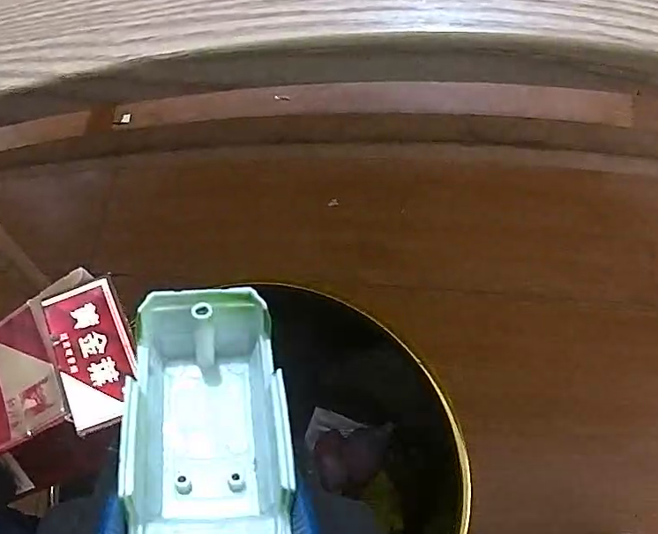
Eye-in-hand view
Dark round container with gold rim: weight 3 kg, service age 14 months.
Is the point at (426, 402) farther from the camera than the pale green plastic toy chassis at (203, 454), or is it the other way around?
=> The point at (426, 402)
i need the depth for point (164, 474)
=> 10.3 cm
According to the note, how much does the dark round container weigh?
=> 3 kg
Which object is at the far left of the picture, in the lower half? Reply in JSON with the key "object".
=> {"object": "red and white boxes with Chinese characters"}
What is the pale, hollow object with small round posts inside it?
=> It is a plastic shell, like the body of a toy vehicle.
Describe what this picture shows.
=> A pale green plastic shell is held up in front of a dark round container with a gold rim, with red and white boxes to its left and a brown wooden surface behind.
Between point (598, 426) and point (206, 158), which is at greater depth?
=> Point (598, 426)
